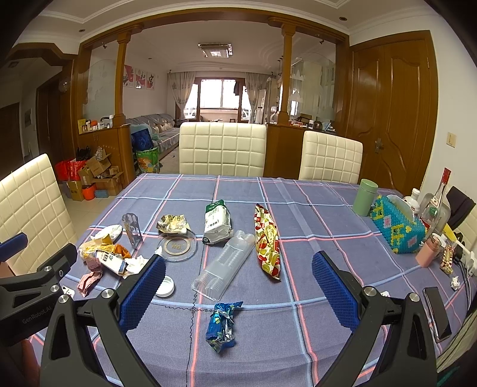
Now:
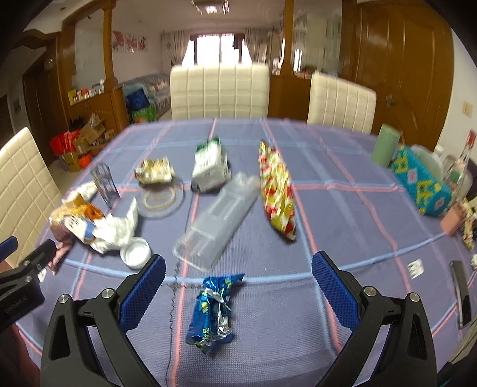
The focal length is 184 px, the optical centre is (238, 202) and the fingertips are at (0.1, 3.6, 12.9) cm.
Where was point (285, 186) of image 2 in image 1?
[274, 241]
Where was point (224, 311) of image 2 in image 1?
[230, 324]
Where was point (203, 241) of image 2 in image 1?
[214, 279]
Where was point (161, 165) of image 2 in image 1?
[179, 220]
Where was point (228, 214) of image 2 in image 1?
[231, 262]
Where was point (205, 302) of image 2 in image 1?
[217, 317]
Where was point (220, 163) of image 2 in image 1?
[225, 223]
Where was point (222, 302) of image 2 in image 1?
[229, 318]
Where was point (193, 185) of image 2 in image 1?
[204, 239]
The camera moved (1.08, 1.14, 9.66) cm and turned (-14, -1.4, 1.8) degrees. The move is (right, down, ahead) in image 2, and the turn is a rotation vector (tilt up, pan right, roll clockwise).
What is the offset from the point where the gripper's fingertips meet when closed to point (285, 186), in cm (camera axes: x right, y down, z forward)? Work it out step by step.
In image 1: (274, 241)
Lens distortion: small
Without the rotation = (274, 241) rotated by (14, 1.4, -1.8) degrees = (278, 194)
Disparity in y = 194 − 186 = 8 px, too small to triangulate
Depth by eye ≈ 28.1 cm
Right of the camera ≈ 7.4 cm
Down from the camera ≈ -2.5 cm
Offset = (right, down, depth) − fingertips = (7.4, -2.5, 28.1) − (0.1, 3.6, 12.9) = (7.3, -6.1, 15.2) cm
Between the fingers? no
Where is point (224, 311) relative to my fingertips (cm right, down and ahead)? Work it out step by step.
In image 1: (230, 324)
Lens distortion: too large to triangulate
Depth by eye ≈ 14.6 cm
Right of the camera ≈ -1.2 cm
Down from the camera ≈ 9.9 cm
Offset = (right, down, depth) − fingertips = (-1.2, 9.9, 14.6) − (0.1, 3.6, 12.9) = (-1.3, 6.3, 1.7) cm
Between the fingers? no
